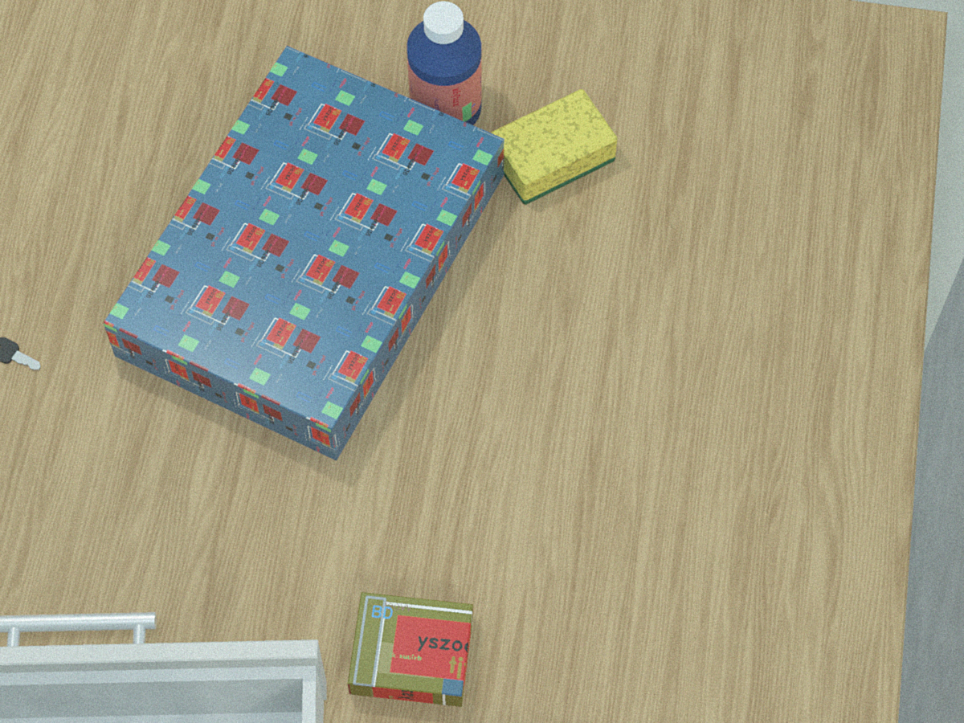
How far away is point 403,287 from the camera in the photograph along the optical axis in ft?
5.21

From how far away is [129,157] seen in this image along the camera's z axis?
1707mm

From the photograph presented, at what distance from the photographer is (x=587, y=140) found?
1673 millimetres

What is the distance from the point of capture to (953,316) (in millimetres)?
2150

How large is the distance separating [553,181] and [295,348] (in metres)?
0.26

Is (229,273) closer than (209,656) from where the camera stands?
No

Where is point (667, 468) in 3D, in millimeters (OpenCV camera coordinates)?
(139, 80, 1585)

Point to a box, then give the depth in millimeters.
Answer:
(410, 649), 1495 millimeters

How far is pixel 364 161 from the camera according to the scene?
1.64 metres

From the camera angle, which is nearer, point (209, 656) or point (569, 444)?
point (209, 656)

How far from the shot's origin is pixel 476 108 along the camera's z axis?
1.70 meters

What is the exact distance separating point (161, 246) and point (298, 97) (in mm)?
166

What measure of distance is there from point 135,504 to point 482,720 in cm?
30.6

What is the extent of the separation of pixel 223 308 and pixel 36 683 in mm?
362

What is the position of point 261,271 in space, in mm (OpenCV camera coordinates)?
(-166, -68, 1595)

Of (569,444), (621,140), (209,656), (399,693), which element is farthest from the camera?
(621,140)

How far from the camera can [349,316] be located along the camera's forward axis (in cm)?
157.8

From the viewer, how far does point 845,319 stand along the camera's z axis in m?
1.64
